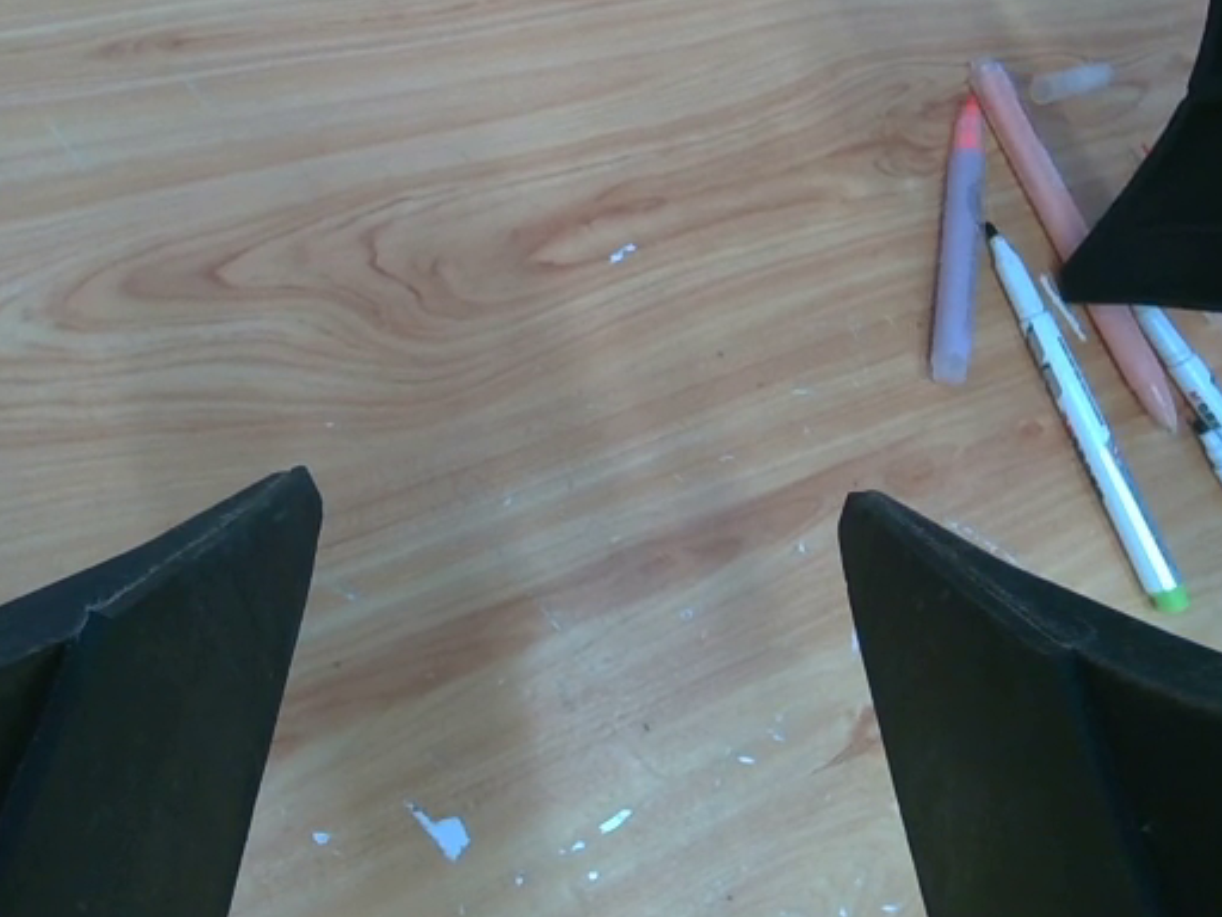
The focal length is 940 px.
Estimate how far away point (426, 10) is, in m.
0.275
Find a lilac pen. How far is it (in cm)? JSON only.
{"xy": [965, 163], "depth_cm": 30.4}
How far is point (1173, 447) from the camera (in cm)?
30.9
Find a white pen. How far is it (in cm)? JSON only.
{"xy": [1051, 352], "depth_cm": 29.7}
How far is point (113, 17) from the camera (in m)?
0.249
